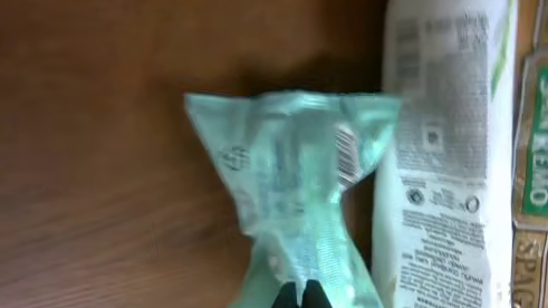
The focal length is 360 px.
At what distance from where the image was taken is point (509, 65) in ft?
0.419

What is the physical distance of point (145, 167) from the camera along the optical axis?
17.6 centimetres

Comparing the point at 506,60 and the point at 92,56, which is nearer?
the point at 506,60

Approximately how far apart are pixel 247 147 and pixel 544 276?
0.148 meters

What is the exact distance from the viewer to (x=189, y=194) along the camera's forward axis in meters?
0.178

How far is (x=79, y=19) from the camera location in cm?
16.8

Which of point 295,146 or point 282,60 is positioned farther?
point 282,60

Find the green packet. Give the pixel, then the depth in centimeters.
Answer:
(294, 195), 13.1 centimeters

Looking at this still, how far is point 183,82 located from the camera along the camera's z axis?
171 millimetres

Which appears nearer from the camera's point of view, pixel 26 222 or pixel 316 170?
pixel 316 170

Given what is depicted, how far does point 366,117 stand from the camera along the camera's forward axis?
0.466 feet

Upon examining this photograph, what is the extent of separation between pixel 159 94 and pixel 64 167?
0.055 metres

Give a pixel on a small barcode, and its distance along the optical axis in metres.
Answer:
(345,151), 0.136 metres

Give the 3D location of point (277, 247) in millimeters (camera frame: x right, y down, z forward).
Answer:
(1, 34, 131)

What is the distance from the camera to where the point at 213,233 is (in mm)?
180

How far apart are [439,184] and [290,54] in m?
0.089

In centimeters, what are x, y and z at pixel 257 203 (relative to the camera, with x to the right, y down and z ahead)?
(-0.6, 1.8, 13.3)

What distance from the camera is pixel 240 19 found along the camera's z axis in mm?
171

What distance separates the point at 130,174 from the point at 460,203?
146mm
